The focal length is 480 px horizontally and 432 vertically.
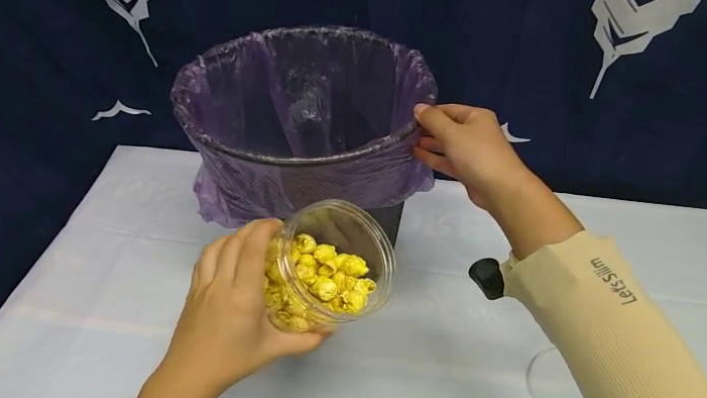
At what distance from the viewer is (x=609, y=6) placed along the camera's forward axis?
1.709 ft

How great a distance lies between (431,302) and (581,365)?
0.301 m

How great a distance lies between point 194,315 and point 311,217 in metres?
0.143

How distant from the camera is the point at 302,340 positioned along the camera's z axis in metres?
0.337

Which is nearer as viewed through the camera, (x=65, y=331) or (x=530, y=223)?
(x=530, y=223)

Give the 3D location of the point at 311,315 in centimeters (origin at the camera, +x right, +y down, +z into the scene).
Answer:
(-3.3, 10.0, 36.7)

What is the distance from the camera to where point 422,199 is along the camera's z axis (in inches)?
28.22

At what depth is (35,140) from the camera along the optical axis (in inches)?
24.22

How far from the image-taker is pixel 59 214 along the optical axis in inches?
26.22

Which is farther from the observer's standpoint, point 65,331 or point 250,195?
point 65,331

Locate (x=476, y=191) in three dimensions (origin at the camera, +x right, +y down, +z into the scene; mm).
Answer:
(92, -6, 363)

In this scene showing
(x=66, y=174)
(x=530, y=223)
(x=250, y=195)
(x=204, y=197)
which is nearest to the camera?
(x=530, y=223)

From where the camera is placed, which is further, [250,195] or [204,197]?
[204,197]

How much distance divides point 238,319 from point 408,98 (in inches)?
11.19

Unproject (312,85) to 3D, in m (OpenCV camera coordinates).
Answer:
(-0.046, -0.140, 0.563)

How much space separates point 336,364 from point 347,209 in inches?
9.89

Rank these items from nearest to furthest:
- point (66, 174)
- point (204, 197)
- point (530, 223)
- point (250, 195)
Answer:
1. point (530, 223)
2. point (250, 195)
3. point (204, 197)
4. point (66, 174)

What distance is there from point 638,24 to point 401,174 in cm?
31.1

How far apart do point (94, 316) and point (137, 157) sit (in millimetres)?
309

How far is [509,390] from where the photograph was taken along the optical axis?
0.494 metres

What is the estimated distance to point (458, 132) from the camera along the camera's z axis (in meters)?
0.370

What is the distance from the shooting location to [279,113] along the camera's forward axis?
22.44 inches

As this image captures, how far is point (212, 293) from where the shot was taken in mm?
317
